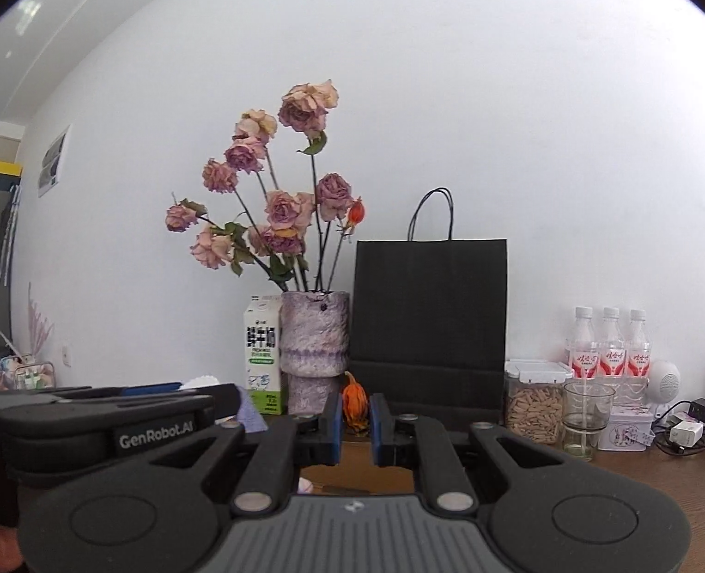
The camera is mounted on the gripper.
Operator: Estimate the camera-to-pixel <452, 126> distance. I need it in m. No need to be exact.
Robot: 0.63
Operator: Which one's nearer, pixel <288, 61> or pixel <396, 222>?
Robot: pixel <396, 222>
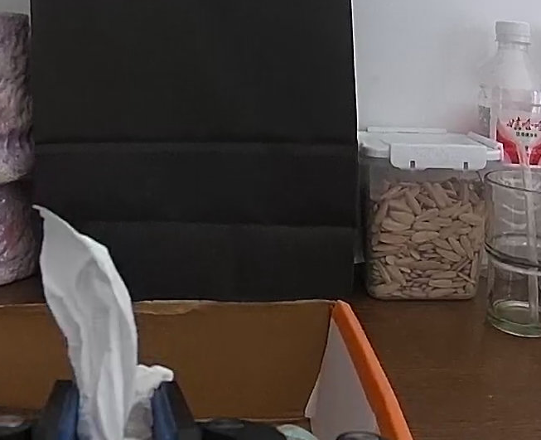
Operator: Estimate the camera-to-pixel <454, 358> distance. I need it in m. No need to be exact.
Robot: 0.40
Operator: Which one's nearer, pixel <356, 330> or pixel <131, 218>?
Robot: pixel <356, 330>
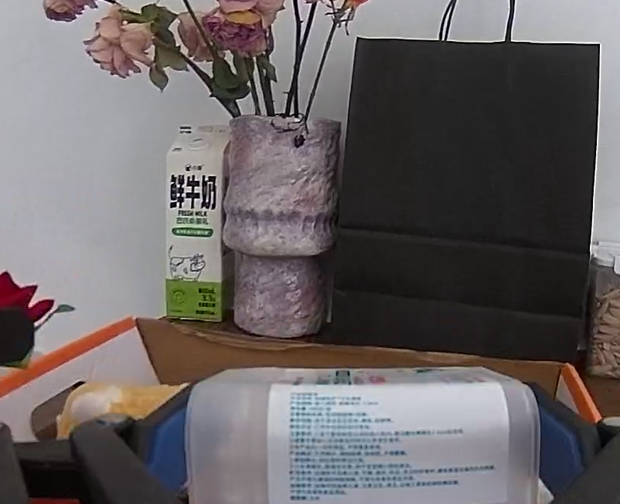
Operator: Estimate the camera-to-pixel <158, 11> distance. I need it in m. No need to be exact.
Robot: 0.59
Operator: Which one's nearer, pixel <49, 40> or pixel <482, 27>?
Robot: pixel <482, 27>
